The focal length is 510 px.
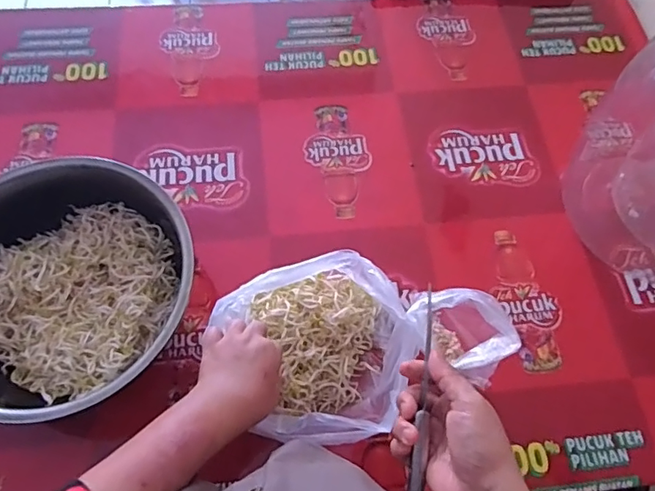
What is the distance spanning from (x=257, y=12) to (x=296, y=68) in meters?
0.13

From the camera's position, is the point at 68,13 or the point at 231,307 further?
the point at 68,13

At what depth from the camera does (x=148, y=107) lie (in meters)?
0.78

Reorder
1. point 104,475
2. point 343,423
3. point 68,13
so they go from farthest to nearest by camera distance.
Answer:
1. point 68,13
2. point 343,423
3. point 104,475

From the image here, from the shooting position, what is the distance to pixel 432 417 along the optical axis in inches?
17.08

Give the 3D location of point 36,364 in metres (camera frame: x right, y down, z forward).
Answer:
(-0.334, 0.137, 0.582)

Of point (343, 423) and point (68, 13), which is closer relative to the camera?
point (343, 423)

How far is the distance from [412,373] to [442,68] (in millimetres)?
569

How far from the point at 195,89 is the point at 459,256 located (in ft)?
1.58

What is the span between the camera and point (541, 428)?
61.0 centimetres

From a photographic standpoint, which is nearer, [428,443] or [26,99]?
[428,443]

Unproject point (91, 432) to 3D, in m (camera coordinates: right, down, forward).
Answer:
(-0.270, 0.214, 0.582)

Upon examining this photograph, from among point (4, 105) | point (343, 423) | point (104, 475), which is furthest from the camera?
point (4, 105)

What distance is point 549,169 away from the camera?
2.482 feet

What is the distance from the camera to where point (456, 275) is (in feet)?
2.23

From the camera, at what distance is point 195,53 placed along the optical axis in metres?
0.82

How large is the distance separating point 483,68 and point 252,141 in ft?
1.33

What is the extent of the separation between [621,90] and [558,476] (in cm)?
46.9

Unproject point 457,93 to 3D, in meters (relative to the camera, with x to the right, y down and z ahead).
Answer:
(0.210, -0.246, 0.815)

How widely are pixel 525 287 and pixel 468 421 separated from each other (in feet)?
1.15

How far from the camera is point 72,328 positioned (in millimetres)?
591

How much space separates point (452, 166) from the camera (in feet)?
2.49

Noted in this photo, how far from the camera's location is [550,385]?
0.63 m
